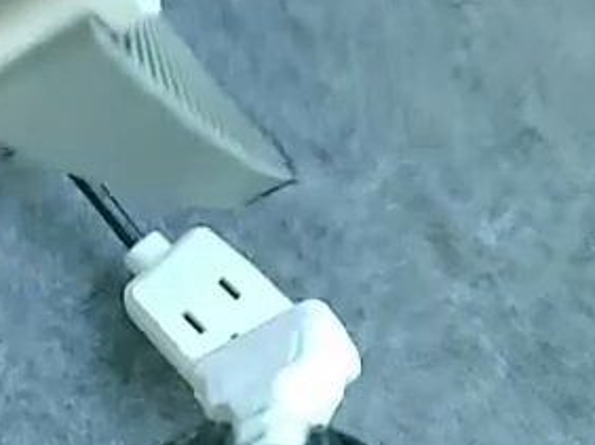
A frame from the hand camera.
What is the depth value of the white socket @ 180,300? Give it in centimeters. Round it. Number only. 23
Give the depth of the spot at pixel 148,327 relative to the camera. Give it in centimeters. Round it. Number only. 23
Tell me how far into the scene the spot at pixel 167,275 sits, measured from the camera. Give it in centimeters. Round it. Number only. 23
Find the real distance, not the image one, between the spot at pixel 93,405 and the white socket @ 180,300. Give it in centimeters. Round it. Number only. 4
